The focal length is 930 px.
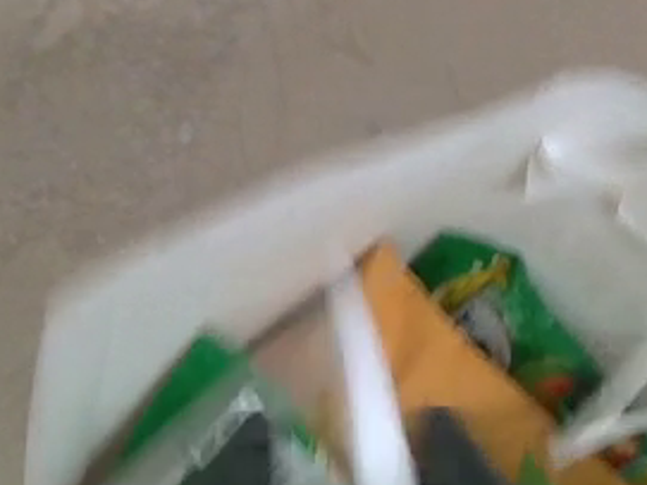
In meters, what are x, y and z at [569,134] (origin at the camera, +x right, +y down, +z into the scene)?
(0.071, -0.031, 0.264)

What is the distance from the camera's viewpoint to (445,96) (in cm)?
60.0

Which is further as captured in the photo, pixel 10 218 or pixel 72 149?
pixel 72 149

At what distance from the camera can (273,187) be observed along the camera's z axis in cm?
52.9

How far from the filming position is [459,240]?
12.54 inches

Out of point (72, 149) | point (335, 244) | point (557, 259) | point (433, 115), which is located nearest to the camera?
point (335, 244)

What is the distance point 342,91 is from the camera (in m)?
0.58

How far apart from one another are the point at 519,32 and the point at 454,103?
9.6 centimetres

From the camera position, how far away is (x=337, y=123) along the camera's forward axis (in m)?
0.57

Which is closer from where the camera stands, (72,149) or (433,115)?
(72,149)

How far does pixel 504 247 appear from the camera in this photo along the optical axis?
318 millimetres

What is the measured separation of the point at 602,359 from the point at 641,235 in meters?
0.05

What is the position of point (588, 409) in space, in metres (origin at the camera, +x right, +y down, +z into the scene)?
(0.084, 0.053, 0.303)

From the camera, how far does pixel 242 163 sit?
0.53m

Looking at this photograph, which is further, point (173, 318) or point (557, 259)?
point (557, 259)

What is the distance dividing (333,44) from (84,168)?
0.19 metres

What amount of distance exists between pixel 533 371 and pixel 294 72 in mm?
314

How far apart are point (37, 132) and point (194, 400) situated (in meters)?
0.27

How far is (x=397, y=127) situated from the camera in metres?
0.58

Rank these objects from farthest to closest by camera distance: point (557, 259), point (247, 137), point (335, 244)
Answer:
point (247, 137), point (557, 259), point (335, 244)

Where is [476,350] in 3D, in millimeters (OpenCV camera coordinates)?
(49, 34, 302)

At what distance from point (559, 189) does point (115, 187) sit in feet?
0.94

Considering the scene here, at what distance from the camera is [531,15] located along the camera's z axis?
2.181 ft
